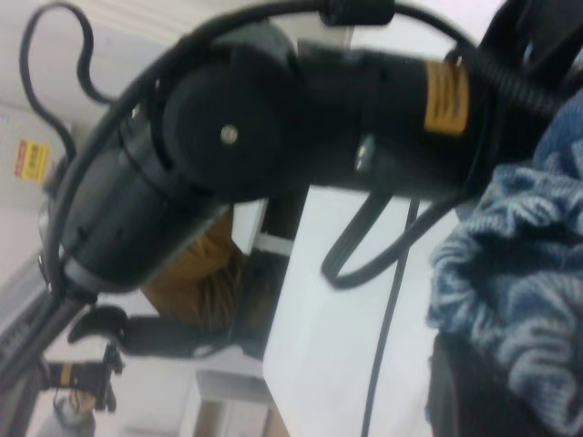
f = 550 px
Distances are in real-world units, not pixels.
[request] Please give distance of pixel (73, 79) from pixel (250, 332).
[reply] 1.78 meters
[request] I'd like to know which is nearer the camera: the yellow label at pixel (32, 160) or pixel (250, 332).
[reply] pixel (250, 332)
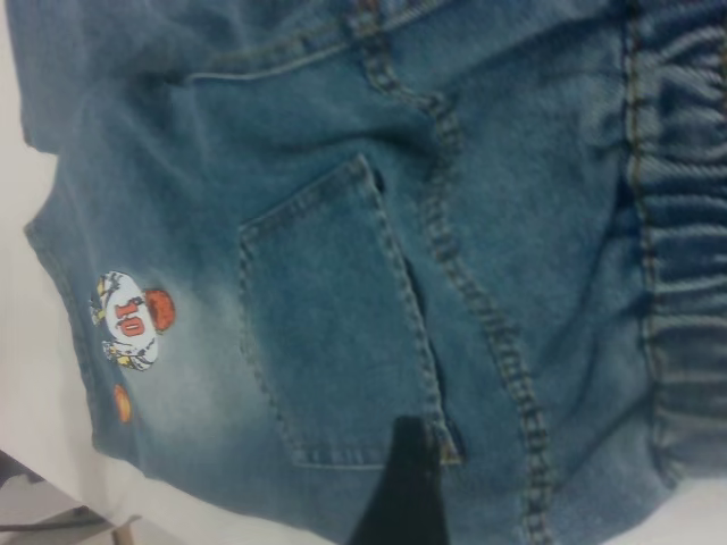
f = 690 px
[request] Please give distance of pixel (635, 298) from pixel (52, 368).
[reply] 0.54 meters
[request] I'd like to know which is nearer the camera: pixel (635, 298) or pixel (24, 95).
[reply] pixel (635, 298)
